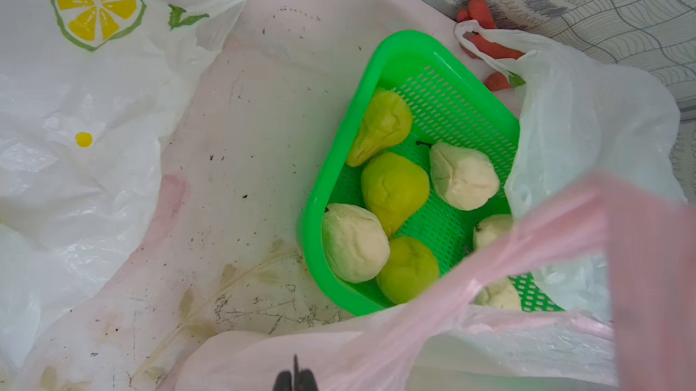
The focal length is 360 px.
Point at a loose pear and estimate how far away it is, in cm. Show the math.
Location: (392, 197)
Edge pixels: (367, 163), (415, 213)
Size in the image = sqrt((415 - 367)^2 + (213 - 163)^2) = 69 px
Physical size: about 7.0 cm
Distance = focal length * physical size / size in the image = 360 * 7.0 / 69 = 36.5 cm
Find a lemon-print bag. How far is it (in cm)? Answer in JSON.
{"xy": [11, 96], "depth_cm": 24.4}
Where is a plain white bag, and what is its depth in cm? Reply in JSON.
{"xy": [591, 125], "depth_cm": 42.8}
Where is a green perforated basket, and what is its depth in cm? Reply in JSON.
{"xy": [446, 108], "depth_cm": 42.1}
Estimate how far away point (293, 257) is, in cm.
38.5
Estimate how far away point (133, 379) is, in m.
0.311
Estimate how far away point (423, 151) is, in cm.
47.4
